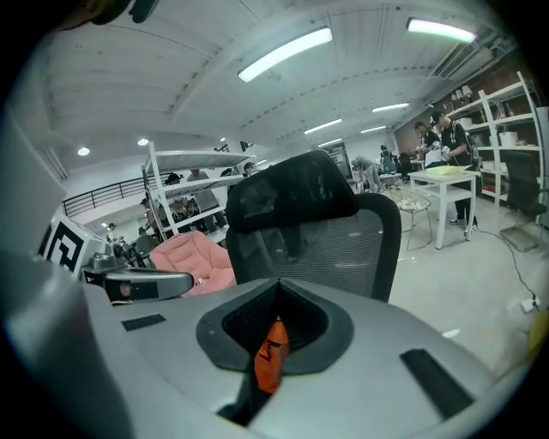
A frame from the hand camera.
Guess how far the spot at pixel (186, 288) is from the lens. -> 5.0 inches.
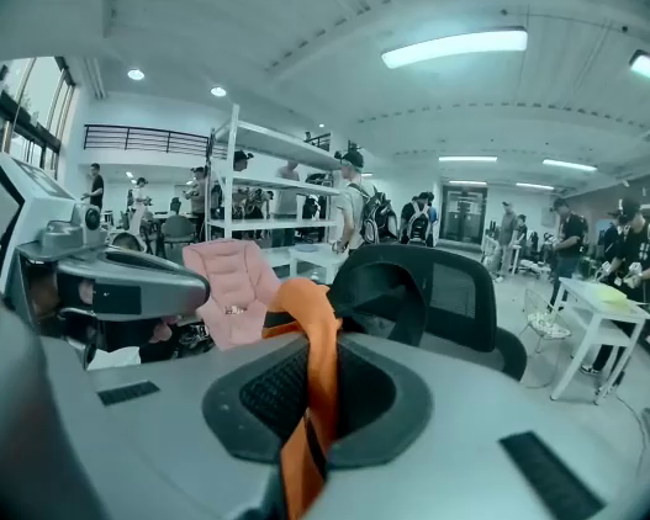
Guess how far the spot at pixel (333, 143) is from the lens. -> 112.2 inches.
